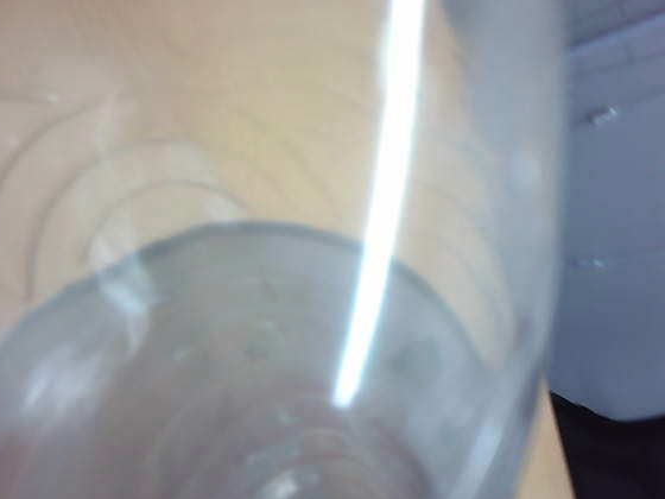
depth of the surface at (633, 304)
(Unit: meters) 1.585
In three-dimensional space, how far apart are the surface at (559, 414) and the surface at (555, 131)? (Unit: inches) 31.7
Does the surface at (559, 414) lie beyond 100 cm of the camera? yes
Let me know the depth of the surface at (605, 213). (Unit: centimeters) 158.5
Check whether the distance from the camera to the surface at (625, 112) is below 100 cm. no
